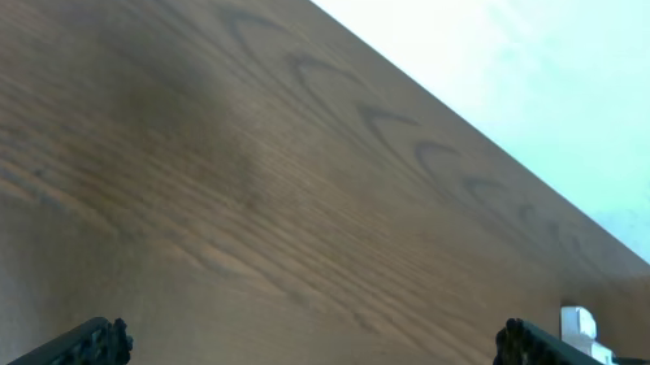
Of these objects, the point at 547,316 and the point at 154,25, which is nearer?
the point at 154,25

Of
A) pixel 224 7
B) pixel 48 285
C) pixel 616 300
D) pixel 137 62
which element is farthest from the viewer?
pixel 616 300

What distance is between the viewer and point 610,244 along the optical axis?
2.822ft

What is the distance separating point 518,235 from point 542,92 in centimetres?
21.9

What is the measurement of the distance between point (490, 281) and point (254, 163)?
38.1cm

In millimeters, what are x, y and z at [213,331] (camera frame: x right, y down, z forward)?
(-93, 125, 345)

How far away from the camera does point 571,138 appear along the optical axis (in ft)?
2.134

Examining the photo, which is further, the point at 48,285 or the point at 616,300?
the point at 616,300

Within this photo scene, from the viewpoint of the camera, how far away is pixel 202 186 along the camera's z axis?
0.374 metres

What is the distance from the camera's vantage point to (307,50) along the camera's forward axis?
49.8cm

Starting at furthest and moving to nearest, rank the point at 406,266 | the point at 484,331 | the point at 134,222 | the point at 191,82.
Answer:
the point at 484,331 → the point at 406,266 → the point at 191,82 → the point at 134,222

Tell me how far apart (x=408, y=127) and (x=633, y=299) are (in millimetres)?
666

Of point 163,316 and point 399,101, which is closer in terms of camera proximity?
point 163,316

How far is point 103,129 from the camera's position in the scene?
0.336 m

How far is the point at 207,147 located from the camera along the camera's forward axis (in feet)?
1.272

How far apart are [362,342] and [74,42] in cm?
38.2

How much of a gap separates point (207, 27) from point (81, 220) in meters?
0.225

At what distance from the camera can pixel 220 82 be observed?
1.360 feet

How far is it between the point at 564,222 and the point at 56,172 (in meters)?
0.785

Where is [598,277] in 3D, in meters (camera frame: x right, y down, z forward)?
(0.509, 0.177, 0.791)

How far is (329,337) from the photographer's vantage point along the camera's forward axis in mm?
411

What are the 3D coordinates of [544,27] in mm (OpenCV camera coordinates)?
(253, -179, 498)

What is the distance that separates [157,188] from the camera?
0.350m
